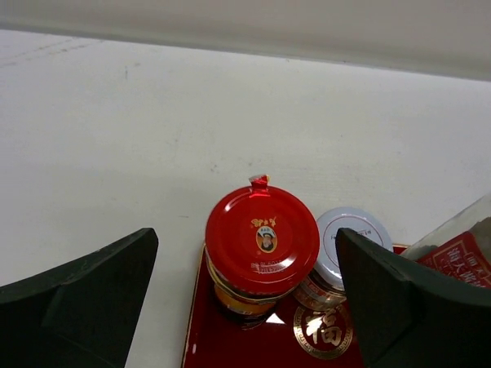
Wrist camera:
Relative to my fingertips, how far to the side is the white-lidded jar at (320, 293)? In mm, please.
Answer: Right by 55 millimeters.
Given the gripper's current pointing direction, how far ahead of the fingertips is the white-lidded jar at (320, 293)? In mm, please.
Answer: About 19 millimeters.
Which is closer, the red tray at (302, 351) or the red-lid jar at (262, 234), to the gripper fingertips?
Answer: The red-lid jar.
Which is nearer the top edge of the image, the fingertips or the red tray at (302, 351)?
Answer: The fingertips.
